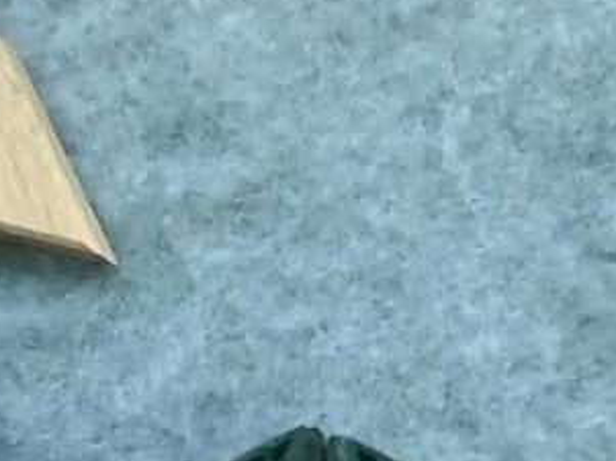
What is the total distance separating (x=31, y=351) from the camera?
0.523ft

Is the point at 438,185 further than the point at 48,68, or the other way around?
the point at 48,68

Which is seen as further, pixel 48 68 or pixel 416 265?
pixel 48 68

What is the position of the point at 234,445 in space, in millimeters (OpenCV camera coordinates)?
(-12, 34, 147)

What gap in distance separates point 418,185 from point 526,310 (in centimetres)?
2.8

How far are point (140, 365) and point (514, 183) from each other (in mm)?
69

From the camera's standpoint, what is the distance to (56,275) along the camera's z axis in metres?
0.163

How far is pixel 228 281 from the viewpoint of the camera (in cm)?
15.6

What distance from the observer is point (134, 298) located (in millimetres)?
159

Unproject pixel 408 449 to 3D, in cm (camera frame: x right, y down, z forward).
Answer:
(1.6, 3.4, 14.2)

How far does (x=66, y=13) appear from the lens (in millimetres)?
180

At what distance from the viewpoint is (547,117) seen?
0.505 ft

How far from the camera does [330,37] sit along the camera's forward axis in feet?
0.548

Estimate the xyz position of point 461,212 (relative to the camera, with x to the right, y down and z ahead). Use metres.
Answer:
(0.025, -0.003, 0.152)

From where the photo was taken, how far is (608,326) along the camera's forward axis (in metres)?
0.141

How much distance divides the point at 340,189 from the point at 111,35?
5.4 centimetres

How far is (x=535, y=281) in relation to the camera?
5.74 inches

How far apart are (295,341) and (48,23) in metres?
0.078

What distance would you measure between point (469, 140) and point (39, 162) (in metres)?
0.072
